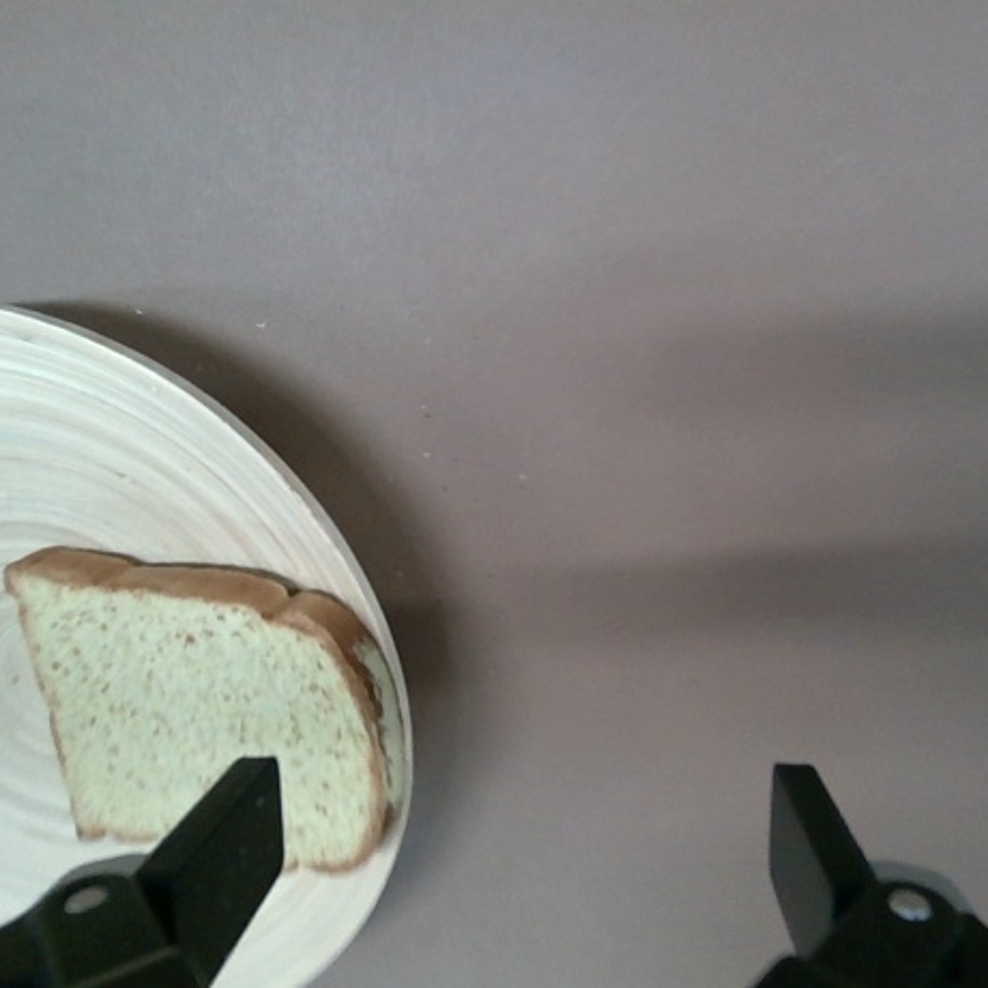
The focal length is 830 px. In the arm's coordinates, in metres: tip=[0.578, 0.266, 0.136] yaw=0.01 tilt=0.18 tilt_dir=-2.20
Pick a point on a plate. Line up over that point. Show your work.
Plate: pixel (39, 432)
Where the gripper would land: (594, 549)
Offset right in the picture ≈ -0.182 m
Offset up in the picture ≈ 0.046 m
Picture right, in the arm's axes = (cos(yaw), sin(yaw)) = (cos(0.01), sin(0.01)) = (1.000, 0.010)
Picture up, in the arm's axes = (-sin(yaw), cos(yaw)) = (-0.010, 1.000)
Move = offset right × picture right + offset up × picture up = -0.182 × (1.000, 0.010) + 0.046 × (-0.010, 1.000) = (-0.182, 0.044) m
New position = tip + move = (0.578, 0.266) + (-0.182, 0.044) = (0.396, 0.310) m
Length of the move = √((-0.182)² + 0.044²) = 0.187 m
Lined up before moving (within 0.02 m)? 0.187 ≥ 0.02, so no
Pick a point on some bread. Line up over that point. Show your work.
Bread: pixel (175, 669)
Where the gripper would land: (594, 549)
Offset right in the picture ≈ -0.137 m
Offset up in the picture ≈ -0.032 m
Picture right, in the arm's axes = (cos(yaw), sin(yaw)) = (cos(0.01), sin(0.01)) = (1.000, 0.010)
Picture up, in the arm's axes = (-sin(yaw), cos(yaw)) = (-0.010, 1.000)
Move = offset right × picture right + offset up × picture up = -0.137 × (1.000, 0.010) + (-0.032) × (-0.010, 1.000) = (-0.137, -0.033) m
New position = tip + move = (0.578, 0.266) + (-0.137, -0.033) = (0.441, 0.233) m
Length of the move = √((-0.137)² + (-0.033)²) = 0.141 m
Lined up before moving (within 0.02 m)? 0.141 ≥ 0.02, so no
